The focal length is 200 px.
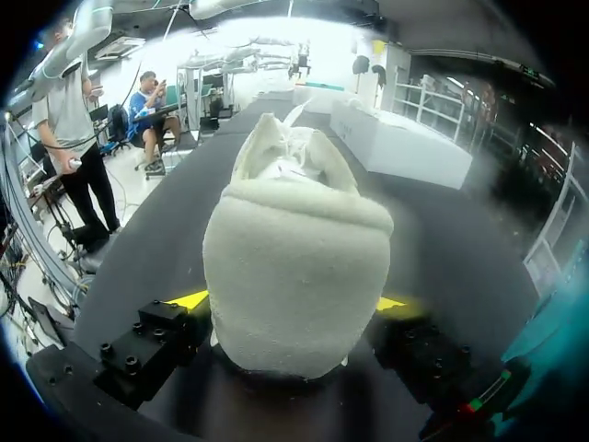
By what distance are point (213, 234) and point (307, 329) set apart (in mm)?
46

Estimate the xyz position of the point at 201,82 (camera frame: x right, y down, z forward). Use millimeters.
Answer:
(-972, -1552, 1587)

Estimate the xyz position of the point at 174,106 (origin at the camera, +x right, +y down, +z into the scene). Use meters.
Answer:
(-1.219, -1.236, 1.541)

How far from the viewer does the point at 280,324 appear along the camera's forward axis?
60 mm

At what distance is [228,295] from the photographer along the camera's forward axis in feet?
0.20

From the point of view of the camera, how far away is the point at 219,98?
3.13 metres

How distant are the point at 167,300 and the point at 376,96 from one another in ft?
16.20

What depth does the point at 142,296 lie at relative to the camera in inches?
4.91

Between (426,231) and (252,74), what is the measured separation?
4192mm

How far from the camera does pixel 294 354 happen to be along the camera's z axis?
65 millimetres

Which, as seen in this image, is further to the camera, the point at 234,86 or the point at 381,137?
the point at 234,86

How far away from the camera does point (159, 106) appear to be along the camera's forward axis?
58.27 inches

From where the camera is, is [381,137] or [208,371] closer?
[208,371]

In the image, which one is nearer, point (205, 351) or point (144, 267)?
point (205, 351)

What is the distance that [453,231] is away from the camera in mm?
218

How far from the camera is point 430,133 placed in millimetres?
388

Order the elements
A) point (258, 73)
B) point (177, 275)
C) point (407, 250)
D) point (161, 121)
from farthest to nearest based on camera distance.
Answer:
point (258, 73)
point (161, 121)
point (407, 250)
point (177, 275)

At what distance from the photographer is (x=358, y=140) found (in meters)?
0.37

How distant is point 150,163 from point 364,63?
438.2 centimetres

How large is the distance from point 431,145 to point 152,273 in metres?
0.47

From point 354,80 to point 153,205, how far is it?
15.220 feet

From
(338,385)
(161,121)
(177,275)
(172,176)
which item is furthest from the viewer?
(161,121)

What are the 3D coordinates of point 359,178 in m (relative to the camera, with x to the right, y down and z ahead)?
(0.120, -0.075, 0.310)
